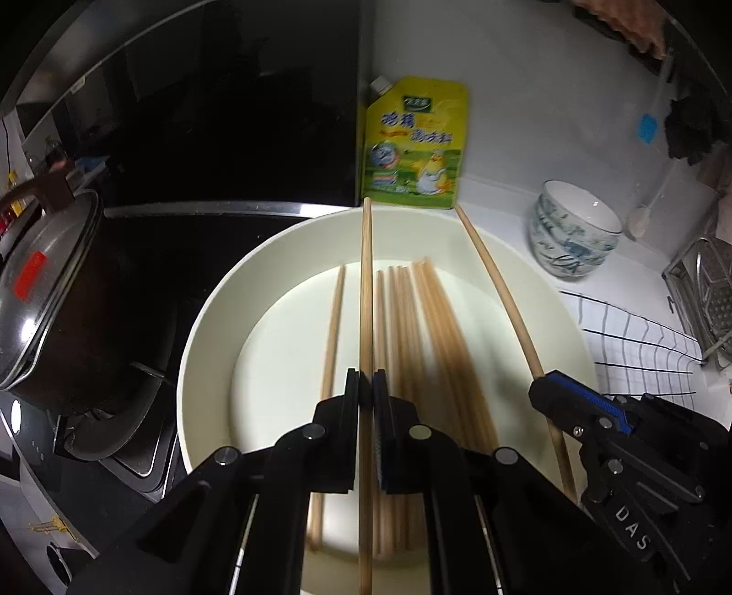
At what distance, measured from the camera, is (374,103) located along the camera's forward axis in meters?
0.268

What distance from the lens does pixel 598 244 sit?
0.224 m

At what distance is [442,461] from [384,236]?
8.26 inches

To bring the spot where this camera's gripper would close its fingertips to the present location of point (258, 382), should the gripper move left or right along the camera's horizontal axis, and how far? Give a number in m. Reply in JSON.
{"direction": "left", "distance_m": 0.083}

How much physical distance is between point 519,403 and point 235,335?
0.238 meters

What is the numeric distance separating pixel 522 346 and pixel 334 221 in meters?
0.171

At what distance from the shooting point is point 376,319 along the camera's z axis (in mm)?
236

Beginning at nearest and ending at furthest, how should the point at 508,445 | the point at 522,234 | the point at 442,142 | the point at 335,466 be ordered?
the point at 335,466, the point at 508,445, the point at 442,142, the point at 522,234

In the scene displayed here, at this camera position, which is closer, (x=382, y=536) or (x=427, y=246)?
(x=382, y=536)

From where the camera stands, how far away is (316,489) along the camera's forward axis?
6.4 cm

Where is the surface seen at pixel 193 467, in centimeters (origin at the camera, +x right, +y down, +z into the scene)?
(-9.6, 8.9, 11.5)

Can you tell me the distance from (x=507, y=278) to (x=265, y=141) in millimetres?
294

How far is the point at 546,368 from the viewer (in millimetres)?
207

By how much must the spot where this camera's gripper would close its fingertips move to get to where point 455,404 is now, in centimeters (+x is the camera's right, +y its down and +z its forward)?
(6.9, 4.0, 6.7)

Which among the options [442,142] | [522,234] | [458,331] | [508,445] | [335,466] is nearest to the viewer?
[335,466]

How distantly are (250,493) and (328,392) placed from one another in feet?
0.452

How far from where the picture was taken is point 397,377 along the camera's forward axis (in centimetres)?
20.8

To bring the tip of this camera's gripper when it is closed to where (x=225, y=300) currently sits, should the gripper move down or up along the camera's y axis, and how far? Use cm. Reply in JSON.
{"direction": "up", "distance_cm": 3.9}

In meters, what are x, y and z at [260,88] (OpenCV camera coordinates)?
(-0.109, -0.227, 0.209)

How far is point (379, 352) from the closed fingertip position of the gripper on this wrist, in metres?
0.088

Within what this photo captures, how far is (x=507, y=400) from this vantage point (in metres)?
0.202

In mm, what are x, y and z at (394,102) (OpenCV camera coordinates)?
(34, -243, 267)

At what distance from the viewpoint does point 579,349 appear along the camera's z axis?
172 millimetres

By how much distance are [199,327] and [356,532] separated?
175mm

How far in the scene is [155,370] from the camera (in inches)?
6.57

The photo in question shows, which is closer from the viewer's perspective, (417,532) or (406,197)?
(417,532)

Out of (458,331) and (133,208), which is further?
(133,208)
